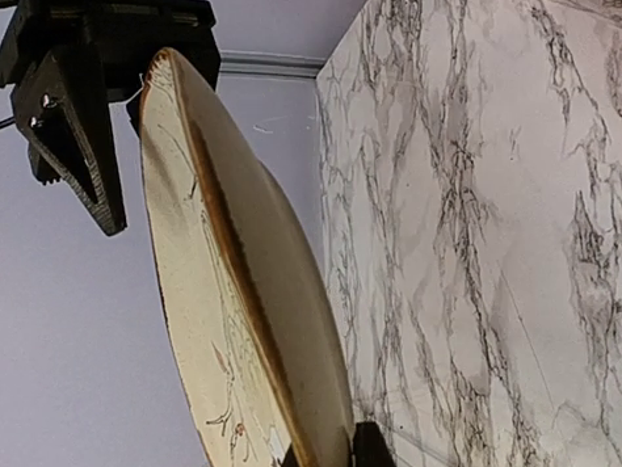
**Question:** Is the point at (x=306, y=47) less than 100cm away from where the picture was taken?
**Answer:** Yes.

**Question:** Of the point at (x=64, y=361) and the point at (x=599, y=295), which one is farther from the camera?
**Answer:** That would be the point at (x=64, y=361).

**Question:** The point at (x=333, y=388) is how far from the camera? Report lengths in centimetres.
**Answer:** Somewhere near 7.9cm.

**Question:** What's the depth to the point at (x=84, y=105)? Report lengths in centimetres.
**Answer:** I'd estimate 14.9cm.

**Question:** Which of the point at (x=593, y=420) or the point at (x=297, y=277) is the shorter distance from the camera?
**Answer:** Should be the point at (x=297, y=277).

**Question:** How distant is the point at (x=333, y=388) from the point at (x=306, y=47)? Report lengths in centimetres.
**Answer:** Looks like 69.1cm.

